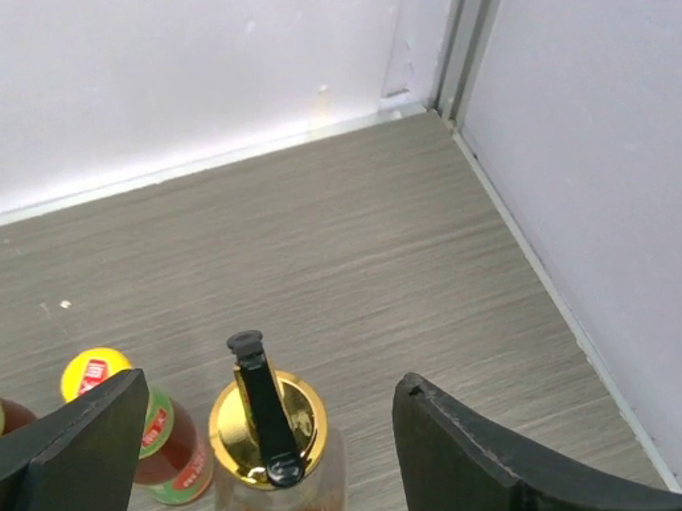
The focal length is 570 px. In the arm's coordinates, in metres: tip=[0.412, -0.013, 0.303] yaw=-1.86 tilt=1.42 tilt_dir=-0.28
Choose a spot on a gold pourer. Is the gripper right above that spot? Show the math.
Gold pourer: at (268, 424)
Spot straight below the gripper: (264, 385)
Gap right in the image ≈ 0.001 m
Gap up in the image ≈ -0.010 m
Image right, in the arm's axes = (cos(yaw), sin(yaw)) = (cos(-1.86), sin(-1.86)) = (-0.285, -0.958)
Image up, in the arm's axes = (-sin(yaw), cos(yaw)) = (0.958, -0.285)
Move = gap right * image right + gap up * image up = 0.001 * (-0.285, -0.958) + (-0.010) * (0.958, -0.285) = (-0.010, 0.002) m
Goal = tip + move = (0.412, -0.013) + (-0.010, 0.002) = (0.402, -0.011) m
Length of the move = sqrt((-0.010)^2 + 0.002^2) = 0.010 m
Lined up (within 0.02 m)? 0.010 < 0.02, so yes
